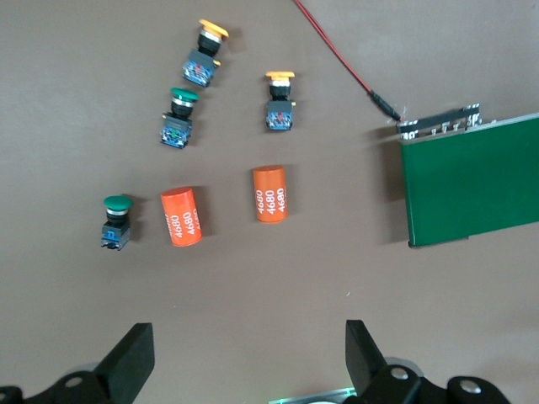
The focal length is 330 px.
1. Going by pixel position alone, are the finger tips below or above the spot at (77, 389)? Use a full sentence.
In the image, the finger tips are above the spot at (77, 389).
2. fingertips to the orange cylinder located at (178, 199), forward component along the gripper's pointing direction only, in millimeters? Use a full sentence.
The approach depth from the fingertips to the orange cylinder located at (178, 199) is about 310 mm.
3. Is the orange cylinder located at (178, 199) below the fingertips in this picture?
No.
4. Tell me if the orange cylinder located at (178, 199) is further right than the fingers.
no
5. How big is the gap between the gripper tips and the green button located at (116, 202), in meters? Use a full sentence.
Measured from the fingertips, the green button located at (116, 202) is 0.391 m away.
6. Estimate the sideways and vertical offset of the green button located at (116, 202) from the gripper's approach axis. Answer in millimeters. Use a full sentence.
To line the gripper up with the green button located at (116, 202) in its own frame, it should move 220 mm to the left and 39 mm up.
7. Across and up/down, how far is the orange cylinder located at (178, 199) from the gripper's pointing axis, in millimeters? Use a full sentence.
In the tool frame, pointing the fingers straight at the orange cylinder located at (178, 199) calls for a shift of 124 mm to the left and 44 mm up.
